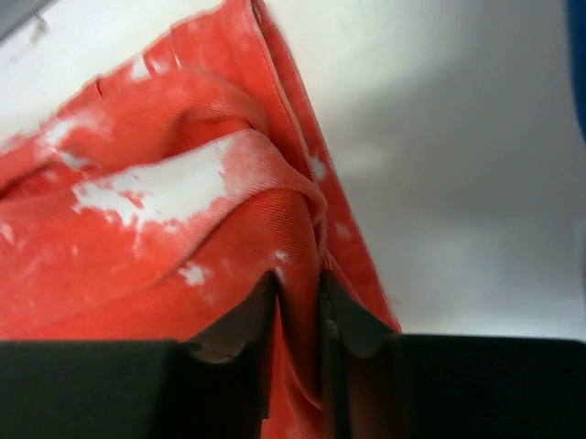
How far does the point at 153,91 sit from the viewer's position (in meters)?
0.178

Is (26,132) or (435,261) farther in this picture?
(26,132)

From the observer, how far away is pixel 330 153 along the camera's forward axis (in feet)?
0.590

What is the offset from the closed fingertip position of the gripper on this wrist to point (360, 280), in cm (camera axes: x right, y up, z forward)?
(3.3, -0.6, 3.0)

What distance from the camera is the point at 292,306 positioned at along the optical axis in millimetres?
128

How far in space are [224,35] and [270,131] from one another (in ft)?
0.176

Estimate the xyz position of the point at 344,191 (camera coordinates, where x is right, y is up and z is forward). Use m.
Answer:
(0.024, 0.015, 0.180)

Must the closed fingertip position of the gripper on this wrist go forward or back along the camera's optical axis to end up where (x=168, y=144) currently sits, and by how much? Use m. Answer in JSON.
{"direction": "forward", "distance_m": 0.032}

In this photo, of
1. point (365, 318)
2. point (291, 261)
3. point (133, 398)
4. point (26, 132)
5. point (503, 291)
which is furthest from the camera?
point (26, 132)

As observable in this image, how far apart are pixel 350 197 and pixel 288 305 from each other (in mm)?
72

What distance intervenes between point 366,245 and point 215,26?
13.4 centimetres

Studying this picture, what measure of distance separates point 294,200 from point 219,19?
11.0 cm

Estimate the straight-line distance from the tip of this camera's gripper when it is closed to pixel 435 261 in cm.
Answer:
7.2

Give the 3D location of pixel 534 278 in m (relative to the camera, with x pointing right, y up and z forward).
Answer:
(0.106, -0.025, 0.159)

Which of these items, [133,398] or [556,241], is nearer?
[133,398]

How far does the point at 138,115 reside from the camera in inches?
7.04

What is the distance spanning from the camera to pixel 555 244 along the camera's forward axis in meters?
0.156

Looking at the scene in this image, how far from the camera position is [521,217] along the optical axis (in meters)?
0.158

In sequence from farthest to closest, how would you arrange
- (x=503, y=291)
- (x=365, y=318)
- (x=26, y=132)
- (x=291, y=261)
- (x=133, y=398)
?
(x=26, y=132)
(x=503, y=291)
(x=291, y=261)
(x=365, y=318)
(x=133, y=398)

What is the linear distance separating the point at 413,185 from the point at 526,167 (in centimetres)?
4.7

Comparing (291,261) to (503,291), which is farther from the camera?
(503,291)

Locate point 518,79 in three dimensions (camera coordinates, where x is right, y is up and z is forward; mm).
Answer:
(94, 61, 151)

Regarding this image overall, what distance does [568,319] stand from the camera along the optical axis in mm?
158

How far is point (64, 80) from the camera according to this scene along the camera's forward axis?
22.1cm

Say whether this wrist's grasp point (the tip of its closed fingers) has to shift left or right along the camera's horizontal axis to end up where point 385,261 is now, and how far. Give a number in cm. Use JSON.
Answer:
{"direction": "right", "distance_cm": 4.5}

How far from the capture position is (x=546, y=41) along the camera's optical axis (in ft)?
0.481

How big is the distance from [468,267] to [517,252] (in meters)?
0.022
